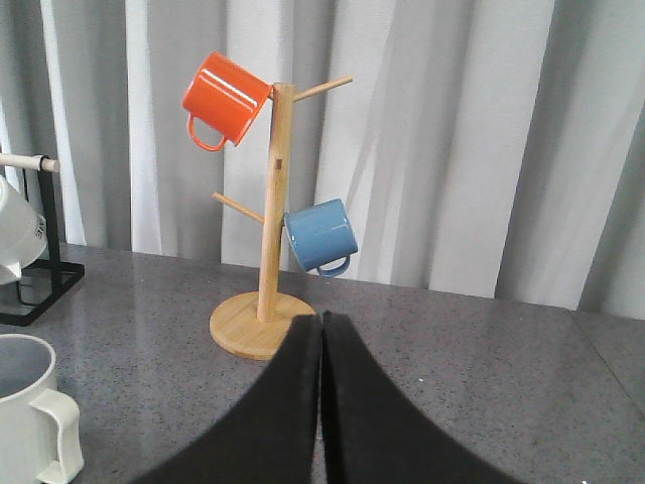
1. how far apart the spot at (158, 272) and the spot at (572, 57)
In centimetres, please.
60.1 centimeters
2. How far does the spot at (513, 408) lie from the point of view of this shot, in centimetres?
51.7 centimeters
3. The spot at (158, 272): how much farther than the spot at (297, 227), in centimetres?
16.2 centimeters
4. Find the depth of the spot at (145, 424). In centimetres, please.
44.9 centimeters
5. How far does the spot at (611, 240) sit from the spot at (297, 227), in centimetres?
46.4 centimeters
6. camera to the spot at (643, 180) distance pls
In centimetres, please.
65.8 centimeters
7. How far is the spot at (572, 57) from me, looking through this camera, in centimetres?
60.5 centimeters
